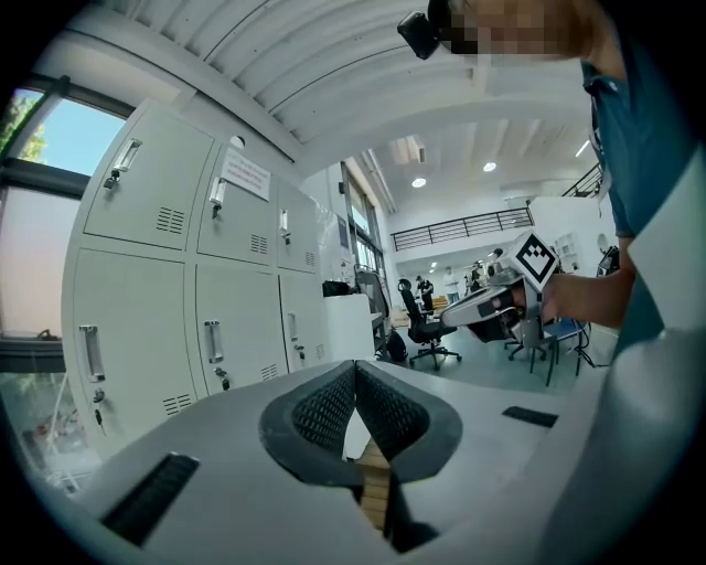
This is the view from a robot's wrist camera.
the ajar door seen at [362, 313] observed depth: not in this picture
